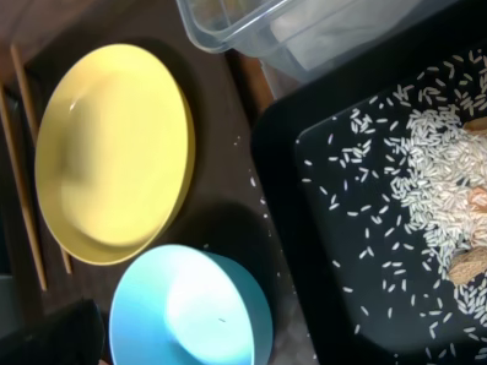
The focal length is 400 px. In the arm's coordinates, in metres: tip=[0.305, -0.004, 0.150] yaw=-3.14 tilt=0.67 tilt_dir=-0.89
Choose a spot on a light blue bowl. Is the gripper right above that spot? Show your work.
Light blue bowl: at (191, 320)
Going straight down, the gripper lands at: (412, 268)
Gap right in the picture ≈ -0.160 m
Gap up in the picture ≈ -0.048 m
Picture right, in the arm's axes = (cos(yaw), sin(yaw)) = (cos(-3.14), sin(-3.14)) = (-1.000, -0.002)
Picture up, in the arm's axes = (-sin(yaw), cos(yaw)) = (0.002, -1.000)
Move = gap right · picture right + gap up · picture up = -0.160 · (-1.000, -0.002) + (-0.048) · (0.002, -1.000) = (0.160, 0.048) m
Goal = tip + move = (0.305, -0.004) + (0.160, 0.048) = (0.465, 0.044) m
Distance to move = √(0.160² + 0.048²) = 0.167 m
Lined up (within 0.02 m)? 0.167 ≥ 0.02, so no
